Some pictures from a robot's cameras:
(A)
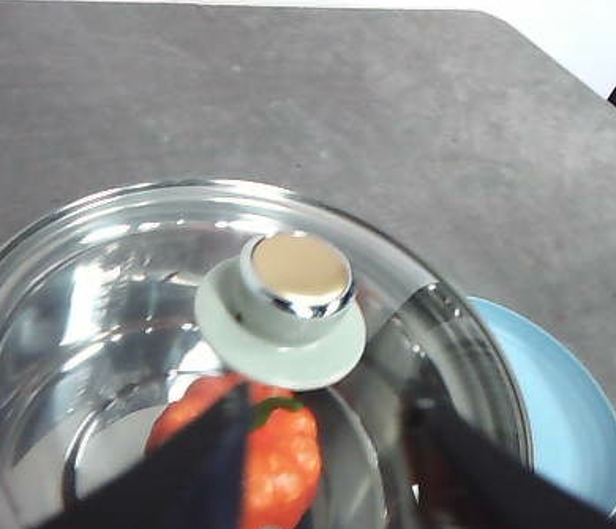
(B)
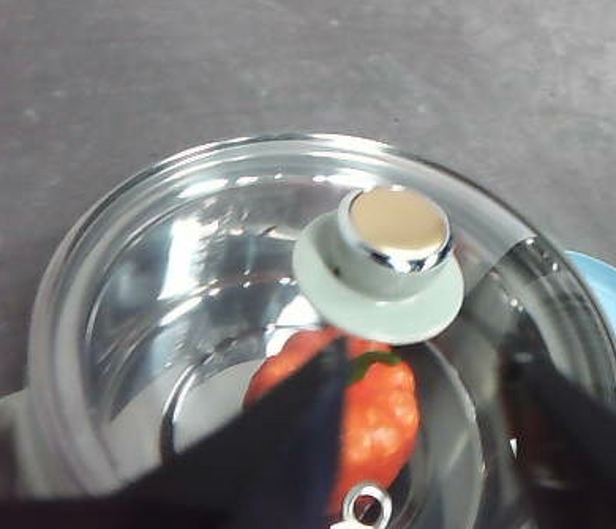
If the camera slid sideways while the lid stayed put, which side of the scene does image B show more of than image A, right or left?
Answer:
Left
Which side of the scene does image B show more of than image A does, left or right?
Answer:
Left
